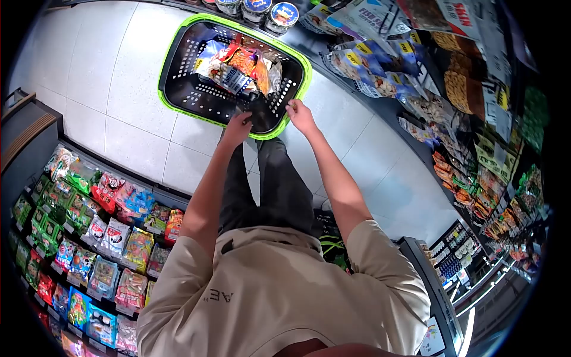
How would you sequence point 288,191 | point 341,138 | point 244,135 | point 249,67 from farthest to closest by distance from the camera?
point 341,138, point 249,67, point 288,191, point 244,135

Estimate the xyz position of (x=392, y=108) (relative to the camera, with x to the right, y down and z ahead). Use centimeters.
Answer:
(78.0, -39.6, 99.5)

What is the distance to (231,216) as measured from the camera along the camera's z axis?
50.8 centimetres

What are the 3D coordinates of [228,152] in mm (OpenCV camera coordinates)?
(-114, -35, 421)

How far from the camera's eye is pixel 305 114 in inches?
19.29

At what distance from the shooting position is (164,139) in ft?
3.393

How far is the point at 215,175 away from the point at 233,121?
0.191 m

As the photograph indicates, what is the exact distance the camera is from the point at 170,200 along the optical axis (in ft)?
4.073

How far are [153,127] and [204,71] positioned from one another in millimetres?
524

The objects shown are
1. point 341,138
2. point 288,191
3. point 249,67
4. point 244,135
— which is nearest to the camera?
point 244,135

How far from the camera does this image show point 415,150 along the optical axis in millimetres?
1261

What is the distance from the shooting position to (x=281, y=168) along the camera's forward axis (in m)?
0.620

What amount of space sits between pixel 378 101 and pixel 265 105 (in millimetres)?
730

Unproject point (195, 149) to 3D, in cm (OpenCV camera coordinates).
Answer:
(-53.6, -12.0, 112.7)

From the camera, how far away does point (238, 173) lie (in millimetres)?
639

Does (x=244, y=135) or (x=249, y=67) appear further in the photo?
(x=249, y=67)

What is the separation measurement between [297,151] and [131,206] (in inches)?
47.77

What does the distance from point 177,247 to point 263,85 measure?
737 mm

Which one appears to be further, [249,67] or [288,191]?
[249,67]

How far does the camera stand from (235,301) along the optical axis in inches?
7.25

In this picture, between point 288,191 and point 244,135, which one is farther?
point 288,191

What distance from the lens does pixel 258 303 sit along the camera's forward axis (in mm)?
184

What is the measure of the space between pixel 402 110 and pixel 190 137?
4.741 feet
